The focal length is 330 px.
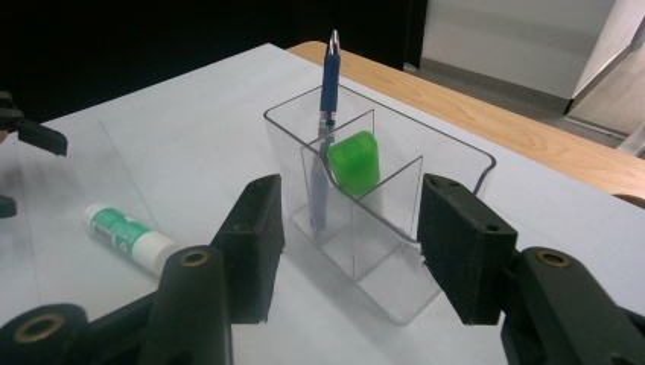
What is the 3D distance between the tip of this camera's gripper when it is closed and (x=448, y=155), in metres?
0.098

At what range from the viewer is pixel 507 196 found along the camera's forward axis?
10.81 inches

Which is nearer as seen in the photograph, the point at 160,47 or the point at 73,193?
the point at 73,193

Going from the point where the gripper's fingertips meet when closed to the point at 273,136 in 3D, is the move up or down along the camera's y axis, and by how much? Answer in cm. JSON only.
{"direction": "up", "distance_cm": 3.6}

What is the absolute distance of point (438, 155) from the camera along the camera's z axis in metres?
0.190

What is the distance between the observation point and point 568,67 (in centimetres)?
133.2

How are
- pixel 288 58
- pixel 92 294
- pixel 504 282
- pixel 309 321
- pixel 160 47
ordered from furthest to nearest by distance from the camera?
1. pixel 160 47
2. pixel 288 58
3. pixel 92 294
4. pixel 309 321
5. pixel 504 282

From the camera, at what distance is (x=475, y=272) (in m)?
0.073

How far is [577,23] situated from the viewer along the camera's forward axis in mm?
1243

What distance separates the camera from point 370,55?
1.422m

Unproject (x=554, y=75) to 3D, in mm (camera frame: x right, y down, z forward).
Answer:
(979, -449, 1380)

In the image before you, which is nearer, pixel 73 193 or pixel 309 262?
pixel 309 262

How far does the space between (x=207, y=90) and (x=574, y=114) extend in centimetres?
157.7

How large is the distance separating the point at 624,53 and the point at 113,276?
2363mm

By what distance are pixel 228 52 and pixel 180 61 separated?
178 mm

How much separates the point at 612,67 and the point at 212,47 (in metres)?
1.892

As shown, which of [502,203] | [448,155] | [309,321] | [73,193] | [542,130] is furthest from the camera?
[542,130]

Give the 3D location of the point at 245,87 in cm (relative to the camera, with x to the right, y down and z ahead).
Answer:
(-10.7, -13.3, 46.3)

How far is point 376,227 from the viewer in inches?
6.42

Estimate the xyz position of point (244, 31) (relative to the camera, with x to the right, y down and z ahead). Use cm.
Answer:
(-26.7, -51.8, 113.0)

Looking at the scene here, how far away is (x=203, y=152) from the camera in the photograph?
0.360m

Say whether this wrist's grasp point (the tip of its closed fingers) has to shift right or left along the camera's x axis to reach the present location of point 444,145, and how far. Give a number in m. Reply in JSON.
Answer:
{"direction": "right", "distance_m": 0.060}

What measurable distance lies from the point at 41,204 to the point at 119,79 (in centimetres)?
73.0

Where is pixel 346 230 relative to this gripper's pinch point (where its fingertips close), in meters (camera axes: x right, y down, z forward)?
(0.005, 0.022, 0.082)

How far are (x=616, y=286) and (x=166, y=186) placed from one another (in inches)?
14.41

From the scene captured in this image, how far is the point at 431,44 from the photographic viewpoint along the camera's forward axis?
1.750m

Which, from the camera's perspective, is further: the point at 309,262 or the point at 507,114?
the point at 507,114
